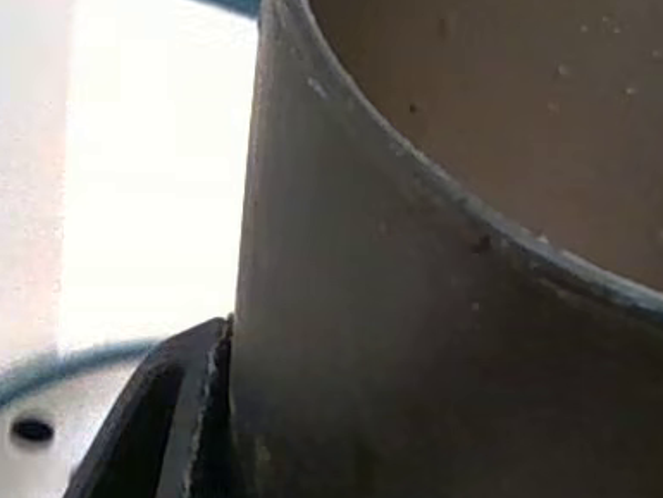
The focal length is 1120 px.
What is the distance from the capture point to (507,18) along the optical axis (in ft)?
0.510

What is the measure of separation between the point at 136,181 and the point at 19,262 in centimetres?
18.1

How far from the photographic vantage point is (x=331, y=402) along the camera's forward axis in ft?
0.338

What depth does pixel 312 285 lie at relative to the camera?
0.099m

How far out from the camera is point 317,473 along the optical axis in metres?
0.109

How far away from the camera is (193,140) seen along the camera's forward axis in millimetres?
416

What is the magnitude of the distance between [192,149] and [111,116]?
0.032 m

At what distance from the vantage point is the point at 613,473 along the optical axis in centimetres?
8.9

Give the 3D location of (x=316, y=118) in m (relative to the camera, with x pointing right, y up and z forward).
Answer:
(-0.001, 0.010, 0.093)

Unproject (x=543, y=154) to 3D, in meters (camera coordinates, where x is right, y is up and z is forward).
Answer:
(0.031, 0.013, 0.166)

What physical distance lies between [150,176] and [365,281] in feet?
1.010

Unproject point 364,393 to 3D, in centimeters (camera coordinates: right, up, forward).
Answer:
(0.3, -1.3, 9.9)

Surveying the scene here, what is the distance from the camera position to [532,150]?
16.6 cm

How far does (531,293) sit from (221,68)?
387 mm

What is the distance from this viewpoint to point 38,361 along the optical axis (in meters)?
0.227

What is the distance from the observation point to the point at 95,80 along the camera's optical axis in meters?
0.433
